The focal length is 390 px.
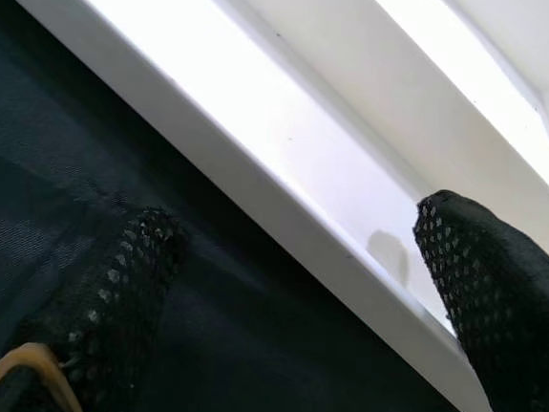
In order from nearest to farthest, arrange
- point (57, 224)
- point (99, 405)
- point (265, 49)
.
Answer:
point (99, 405) < point (57, 224) < point (265, 49)

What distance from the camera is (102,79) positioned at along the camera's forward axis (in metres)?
0.100

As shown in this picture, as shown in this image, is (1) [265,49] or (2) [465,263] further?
(1) [265,49]

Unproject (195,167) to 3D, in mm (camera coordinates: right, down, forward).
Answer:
(-22, -11, 107)

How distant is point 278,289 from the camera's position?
0.107 meters

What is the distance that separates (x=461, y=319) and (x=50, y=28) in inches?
4.38

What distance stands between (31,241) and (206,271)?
4.1 centimetres

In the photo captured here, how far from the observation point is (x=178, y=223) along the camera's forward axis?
0.098 meters

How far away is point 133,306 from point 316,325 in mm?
55

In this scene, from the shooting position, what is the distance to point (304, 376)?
0.337ft

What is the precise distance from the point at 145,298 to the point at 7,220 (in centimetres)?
3.8

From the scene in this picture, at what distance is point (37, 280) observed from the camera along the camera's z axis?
0.083 metres

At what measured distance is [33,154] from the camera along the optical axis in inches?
3.54

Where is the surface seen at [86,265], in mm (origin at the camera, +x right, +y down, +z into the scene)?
(-33, 10, 68)

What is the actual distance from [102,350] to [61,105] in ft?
0.213

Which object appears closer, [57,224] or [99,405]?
[99,405]

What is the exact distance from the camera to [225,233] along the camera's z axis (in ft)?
0.345

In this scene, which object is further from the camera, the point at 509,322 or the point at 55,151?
the point at 55,151

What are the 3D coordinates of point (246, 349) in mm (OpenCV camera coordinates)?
(-7, 37, 99)

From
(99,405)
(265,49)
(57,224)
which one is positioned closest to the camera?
(99,405)

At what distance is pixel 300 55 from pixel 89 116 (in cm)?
8.3

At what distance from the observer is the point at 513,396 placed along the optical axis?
0.066 m

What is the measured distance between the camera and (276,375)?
100 mm
